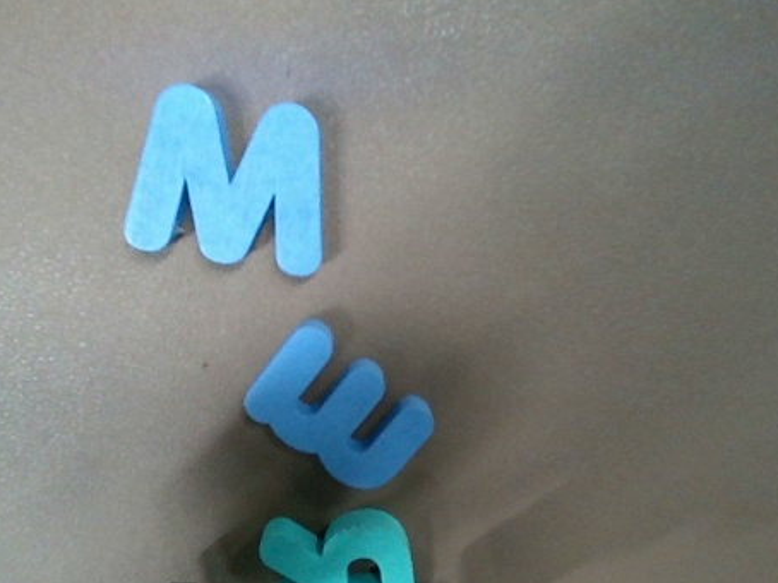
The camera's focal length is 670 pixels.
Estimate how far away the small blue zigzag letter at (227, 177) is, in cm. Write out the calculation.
Physical size ≈ 3.4 cm
Endpoints: (140, 163), (321, 193)
Size in pixels = √((321 − 140)² + (193 − 163)²) = 183 px
Depth = focal length × physical size ÷ size in pixels = 670 × 3.4 ÷ 183 = 12.4 cm
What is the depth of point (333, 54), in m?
0.124
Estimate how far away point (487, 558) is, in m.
0.158
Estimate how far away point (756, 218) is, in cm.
13.5
